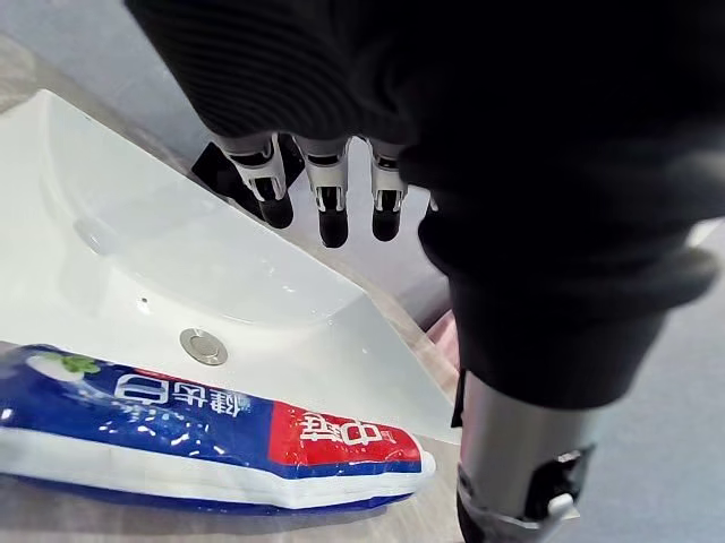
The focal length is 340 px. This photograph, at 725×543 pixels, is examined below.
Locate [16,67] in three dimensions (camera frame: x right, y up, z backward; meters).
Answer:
(-0.316, 0.194, -0.293)

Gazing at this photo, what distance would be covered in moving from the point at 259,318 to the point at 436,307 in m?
0.505

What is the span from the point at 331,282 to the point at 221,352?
194mm

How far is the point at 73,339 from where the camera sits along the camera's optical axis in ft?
0.710

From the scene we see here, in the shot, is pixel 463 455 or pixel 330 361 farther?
pixel 330 361

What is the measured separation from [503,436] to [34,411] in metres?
0.121

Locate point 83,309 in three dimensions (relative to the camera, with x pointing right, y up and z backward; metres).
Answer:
(-0.211, -0.018, -0.250)

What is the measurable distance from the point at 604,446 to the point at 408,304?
0.971 metres

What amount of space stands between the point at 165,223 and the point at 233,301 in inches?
4.77

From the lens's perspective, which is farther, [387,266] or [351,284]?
[387,266]

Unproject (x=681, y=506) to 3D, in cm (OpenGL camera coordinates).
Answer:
(99.7, -71.3, -107.8)

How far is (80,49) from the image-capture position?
0.349 m

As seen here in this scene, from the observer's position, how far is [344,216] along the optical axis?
0.178 m

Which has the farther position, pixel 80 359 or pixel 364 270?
pixel 364 270

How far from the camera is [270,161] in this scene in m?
0.128

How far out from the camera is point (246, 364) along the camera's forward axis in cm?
39.4

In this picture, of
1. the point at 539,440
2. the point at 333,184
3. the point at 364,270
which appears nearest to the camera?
the point at 539,440

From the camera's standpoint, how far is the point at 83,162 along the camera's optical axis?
0.934 ft

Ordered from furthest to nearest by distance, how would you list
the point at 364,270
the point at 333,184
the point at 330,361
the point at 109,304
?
the point at 364,270
the point at 330,361
the point at 109,304
the point at 333,184

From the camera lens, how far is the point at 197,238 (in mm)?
390

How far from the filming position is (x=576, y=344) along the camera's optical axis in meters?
0.053

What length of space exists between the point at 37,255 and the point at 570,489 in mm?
315

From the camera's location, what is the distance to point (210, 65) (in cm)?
6.4
